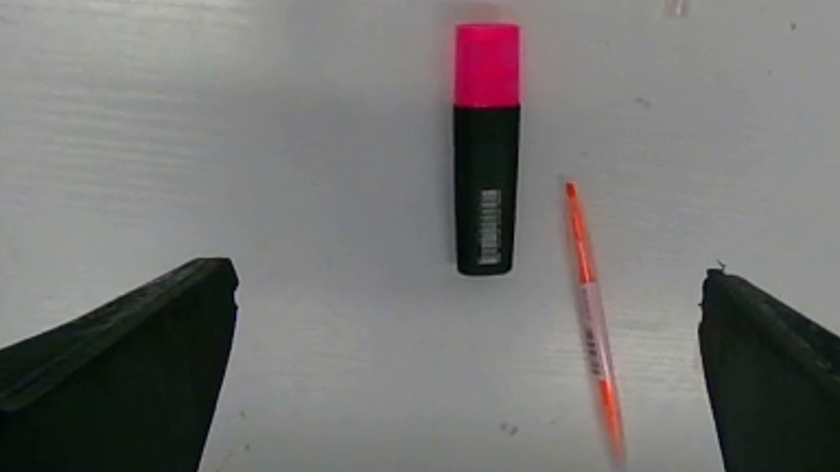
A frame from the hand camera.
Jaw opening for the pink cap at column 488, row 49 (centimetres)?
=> 2.6 cm
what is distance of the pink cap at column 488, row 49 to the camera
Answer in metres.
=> 0.341 m
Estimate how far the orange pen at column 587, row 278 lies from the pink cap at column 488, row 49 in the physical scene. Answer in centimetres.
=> 11.4 cm
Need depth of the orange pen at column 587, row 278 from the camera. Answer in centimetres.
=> 38.5 cm
